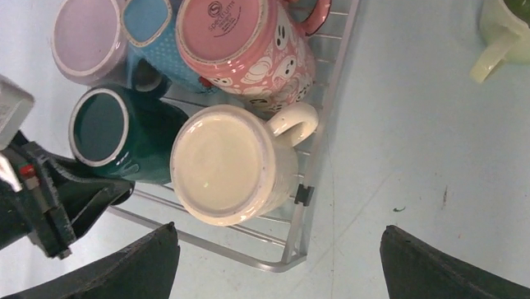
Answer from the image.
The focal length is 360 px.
Looking at the speckled pink mug near (239, 35) and the dark teal cup, the camera sits closer to the speckled pink mug.
The physical width of the cream mug near (234, 161) comes out to 11.4 centimetres.
